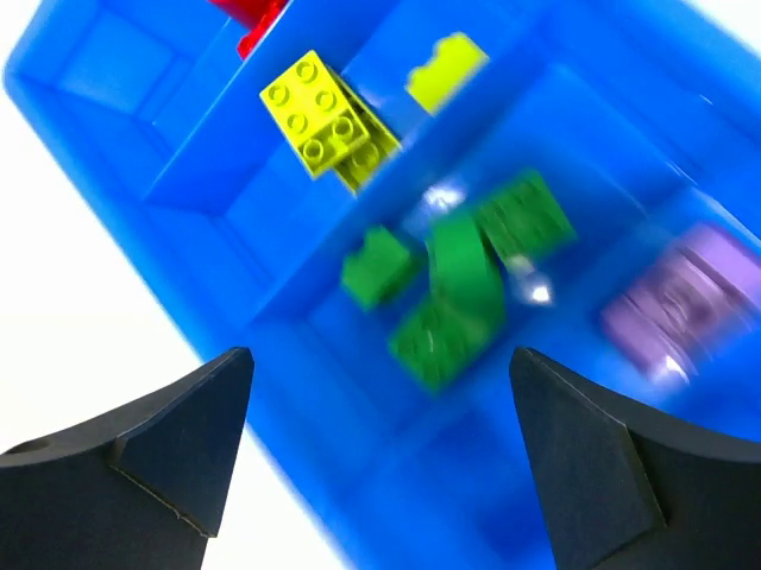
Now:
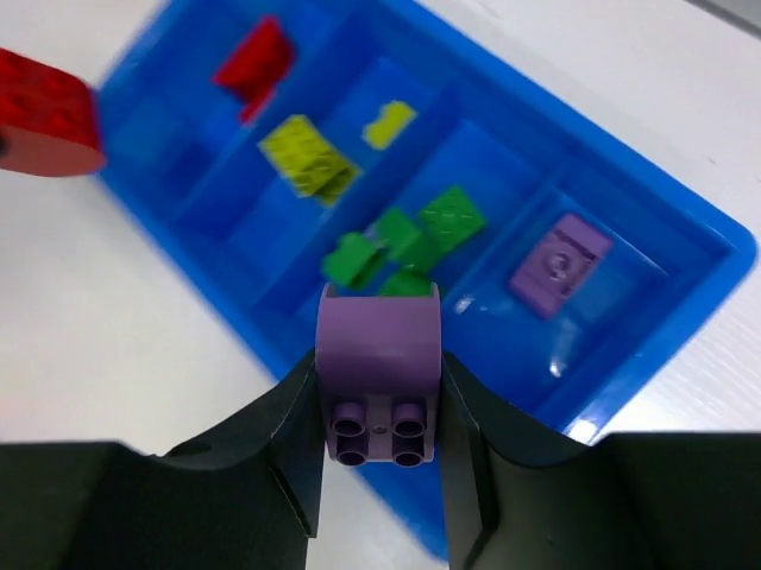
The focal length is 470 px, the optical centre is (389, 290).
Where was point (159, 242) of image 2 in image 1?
[117, 236]
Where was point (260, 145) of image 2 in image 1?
[263, 94]
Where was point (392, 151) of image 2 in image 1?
[447, 117]
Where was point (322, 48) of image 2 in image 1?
out of view
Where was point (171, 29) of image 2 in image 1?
out of view
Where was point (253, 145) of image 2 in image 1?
[255, 93]
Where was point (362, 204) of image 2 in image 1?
[397, 192]
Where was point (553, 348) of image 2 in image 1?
hidden
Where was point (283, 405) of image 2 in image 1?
on the gripper
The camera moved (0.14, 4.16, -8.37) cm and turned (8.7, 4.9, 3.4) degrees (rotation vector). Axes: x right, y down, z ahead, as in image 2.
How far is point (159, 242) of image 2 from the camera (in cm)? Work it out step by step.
Match in image 1: (117, 236)
Lens distortion: small
Without the rotation = (117, 236) rotated by (-8.7, -4.9, -3.4) degrees = (61, 325)
Disparity in x = 61 - 159 = -98 px
Pixels from centre = 61 - 389 = -328 px
Depth = (focal length × move right - pixels from centre × move ahead) / disparity = (470 × 0.14 - (-328) × (-8.37)) / (-98) = (65.8 - 2745.36) / (-98) = -2679.56 / (-98) = 27.3 cm
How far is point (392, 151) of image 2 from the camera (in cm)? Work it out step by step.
Match in image 1: (447, 117)
Lens distortion: small
Without the rotation = (447, 117) rotated by (-8.7, -4.9, -3.4) degrees = (397, 193)
Disparity in y = 193 - 151 = 42 px
Pixels from centre = 193 - 290 = -97 px
Depth = (focal length × move down - pixels from centre × move ahead) / disparity = (470 × 4.16 - (-97) × (-8.37)) / 42 = (1955.2 - 811.89) / 42 = 1143.31 / 42 = 27.2 cm
